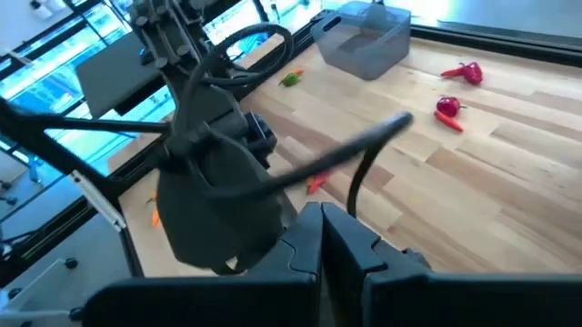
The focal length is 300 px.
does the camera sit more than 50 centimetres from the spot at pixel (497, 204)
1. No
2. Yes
1
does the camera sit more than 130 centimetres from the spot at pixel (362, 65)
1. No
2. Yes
1
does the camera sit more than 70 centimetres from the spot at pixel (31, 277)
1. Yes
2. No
1
